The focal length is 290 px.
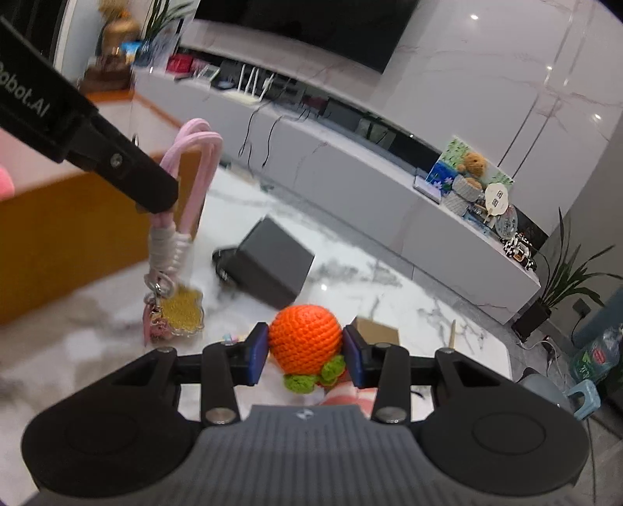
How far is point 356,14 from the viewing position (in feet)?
3.165

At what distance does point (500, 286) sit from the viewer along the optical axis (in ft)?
3.877

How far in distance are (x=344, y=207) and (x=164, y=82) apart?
1283 mm

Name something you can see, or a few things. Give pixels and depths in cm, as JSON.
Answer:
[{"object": "table", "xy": [409, 311], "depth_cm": 37.3}]

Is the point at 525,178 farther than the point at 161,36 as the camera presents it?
No

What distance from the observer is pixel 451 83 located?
3.482 ft

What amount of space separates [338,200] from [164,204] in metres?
1.262

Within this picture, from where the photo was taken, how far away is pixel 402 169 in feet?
4.468

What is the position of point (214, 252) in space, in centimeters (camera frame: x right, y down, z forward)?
(-9.9, -1.0, 30.3)

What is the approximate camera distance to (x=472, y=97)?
1.054 meters

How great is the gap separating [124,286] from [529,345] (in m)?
1.792

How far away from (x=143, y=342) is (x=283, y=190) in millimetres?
1228

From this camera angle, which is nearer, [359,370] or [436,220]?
[359,370]

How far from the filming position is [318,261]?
0.377 m

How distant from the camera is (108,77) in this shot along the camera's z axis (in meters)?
0.327

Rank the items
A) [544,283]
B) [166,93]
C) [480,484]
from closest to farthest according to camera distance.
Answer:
[480,484]
[544,283]
[166,93]

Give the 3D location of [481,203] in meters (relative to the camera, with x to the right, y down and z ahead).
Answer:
(0.823, -0.275, 1.182)

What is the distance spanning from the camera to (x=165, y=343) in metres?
0.214
